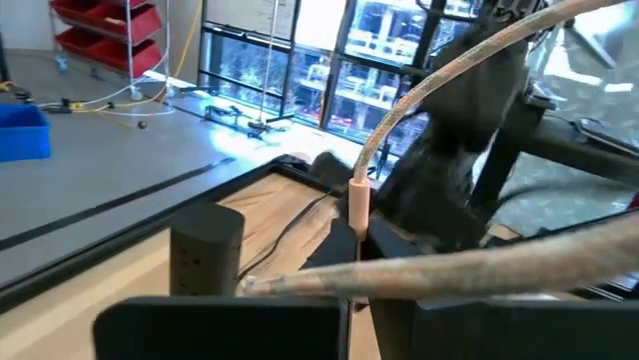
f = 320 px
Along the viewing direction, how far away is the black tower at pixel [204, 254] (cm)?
It's about 28.7 cm away.

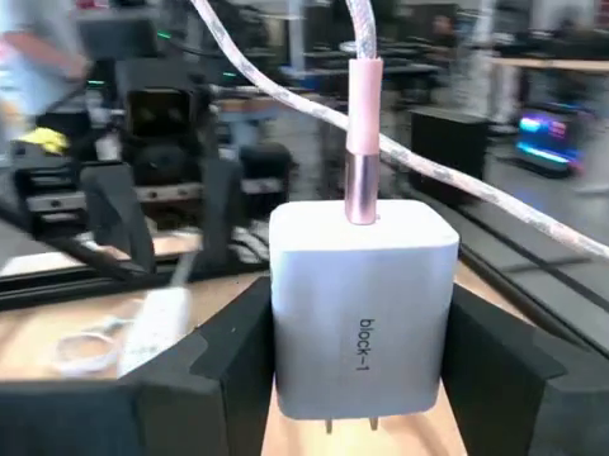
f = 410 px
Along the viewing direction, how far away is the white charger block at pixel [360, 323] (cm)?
It's about 8.6 cm away.

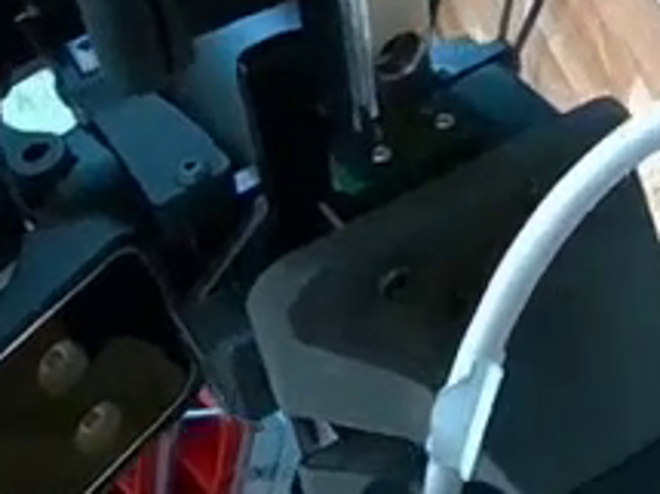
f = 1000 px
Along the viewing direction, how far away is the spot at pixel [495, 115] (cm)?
It's about 14.3 cm away.

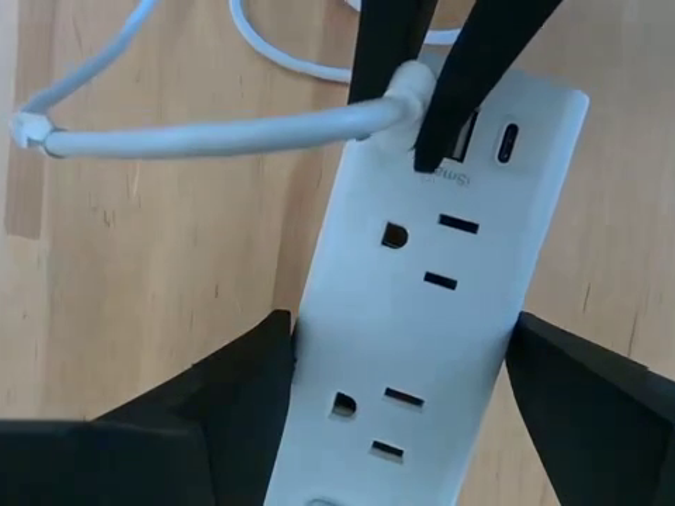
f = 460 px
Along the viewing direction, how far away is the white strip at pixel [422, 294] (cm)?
It's about 9.7 cm away.

